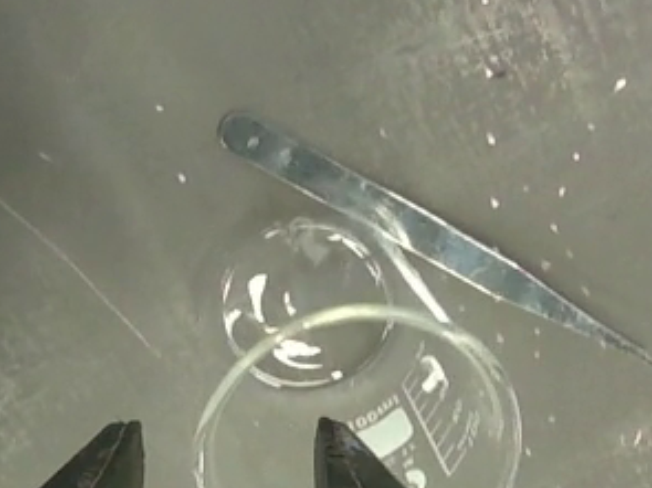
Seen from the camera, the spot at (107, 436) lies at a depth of 5 in.
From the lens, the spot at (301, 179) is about 8 in away.
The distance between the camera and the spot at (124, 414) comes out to 8 in.
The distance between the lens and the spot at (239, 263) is 8 in.
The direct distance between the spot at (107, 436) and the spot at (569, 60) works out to 5 in.
